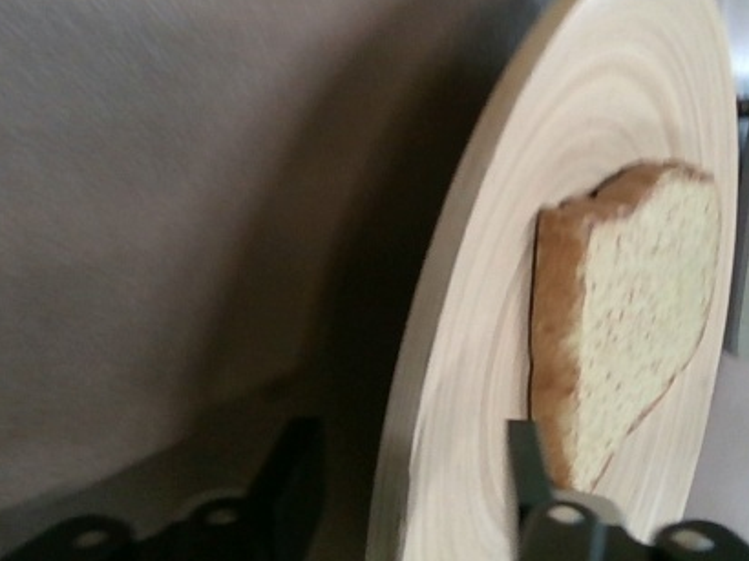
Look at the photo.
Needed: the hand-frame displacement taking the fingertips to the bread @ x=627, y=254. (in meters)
0.069 meters right, 0.042 meters up, 0.083 meters forward.
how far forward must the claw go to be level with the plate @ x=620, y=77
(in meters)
0.084 meters.
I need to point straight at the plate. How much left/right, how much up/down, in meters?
0.065 meters right, 0.103 meters up.
